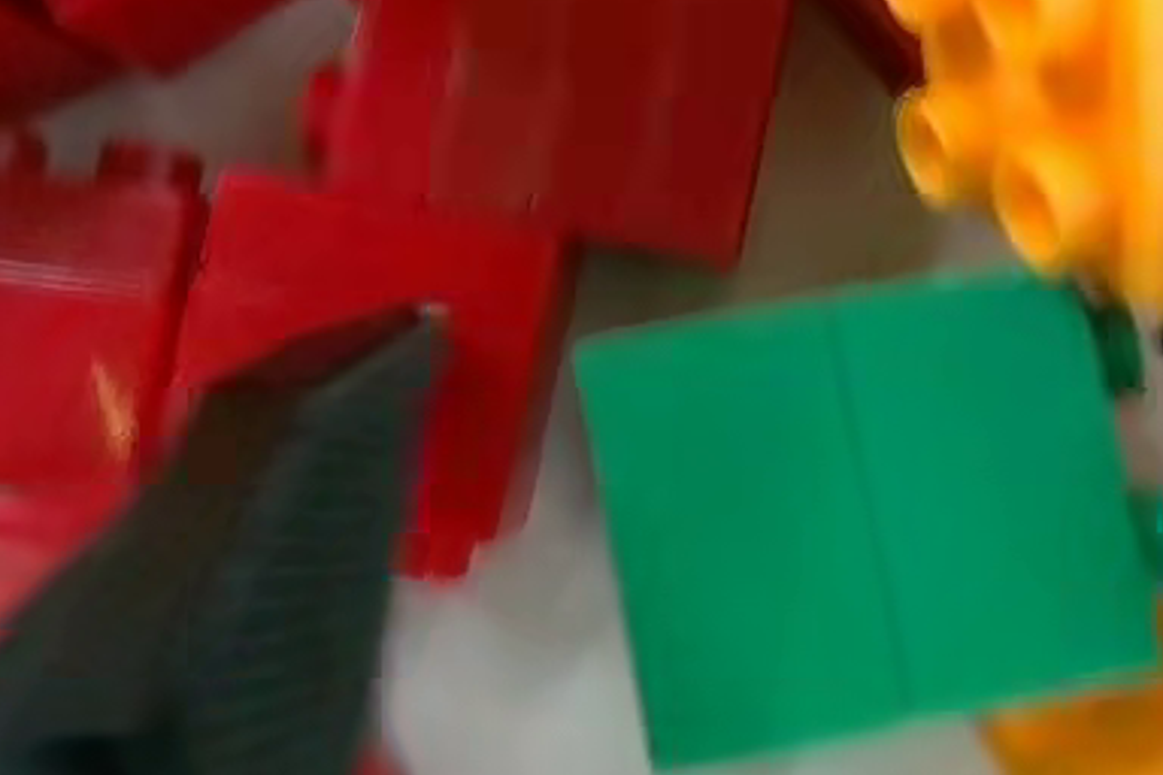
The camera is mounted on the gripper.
> Is the green block at pixel (867, 497) more than 0.083 m wide, edge to edge?
1) Yes 2) No
2)
> Where along the depth axis is the green block at pixel (867, 497), counting from the camera?
1) 0.200 m 2) 0.435 m 3) 0.043 m 4) 0.092 m
4)
